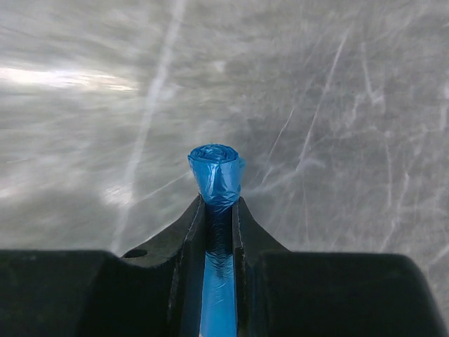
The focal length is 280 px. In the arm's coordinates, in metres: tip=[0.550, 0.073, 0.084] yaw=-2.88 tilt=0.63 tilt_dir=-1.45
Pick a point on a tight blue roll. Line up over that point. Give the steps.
Tight blue roll: pixel (217, 166)
Going straight down, the gripper lands at: (219, 201)
Error right in the image ≈ -0.002 m
Error up in the image ≈ 0.026 m
Image right, in the arm's axes = (cos(yaw), sin(yaw)) = (cos(-2.88), sin(-2.88)) = (-0.966, -0.259)
Image up, in the arm's axes = (-sin(yaw), cos(yaw)) = (0.259, -0.966)
Move = error right × image right + error up × image up = -0.002 × (-0.966, -0.259) + 0.026 × (0.259, -0.966) = (0.009, -0.025) m
New position = tip + move = (0.550, 0.073) + (0.009, -0.025) = (0.559, 0.048) m
Distance to move = √(0.009² + (-0.025)²) = 0.027 m
Lined up before the move (within 0.02 m)? 0.027 ≥ 0.02, so no
